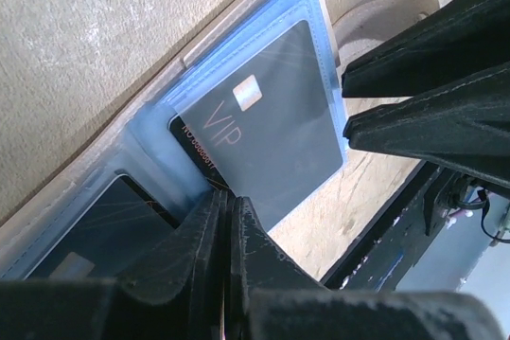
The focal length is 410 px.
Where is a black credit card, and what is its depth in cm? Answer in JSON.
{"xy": [255, 134], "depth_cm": 14.3}
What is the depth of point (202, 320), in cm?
7.8
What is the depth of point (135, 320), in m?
0.041
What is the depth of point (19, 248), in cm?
10.1
